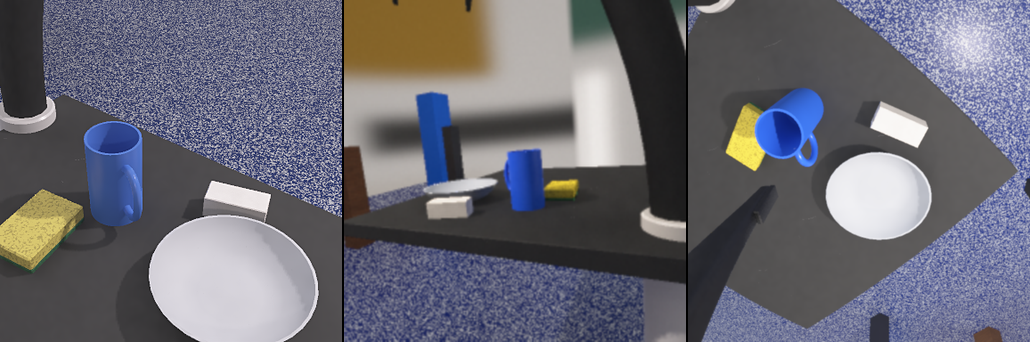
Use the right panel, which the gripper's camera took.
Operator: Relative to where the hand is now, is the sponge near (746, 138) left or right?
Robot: left
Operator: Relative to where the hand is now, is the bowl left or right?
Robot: left
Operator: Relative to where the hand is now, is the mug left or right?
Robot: left
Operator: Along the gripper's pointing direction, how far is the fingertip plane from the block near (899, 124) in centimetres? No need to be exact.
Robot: around 30 cm
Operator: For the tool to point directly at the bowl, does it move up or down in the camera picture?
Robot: down
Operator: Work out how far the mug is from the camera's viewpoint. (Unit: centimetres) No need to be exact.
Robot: around 40 cm
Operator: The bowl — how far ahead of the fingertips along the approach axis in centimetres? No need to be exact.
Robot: around 33 cm
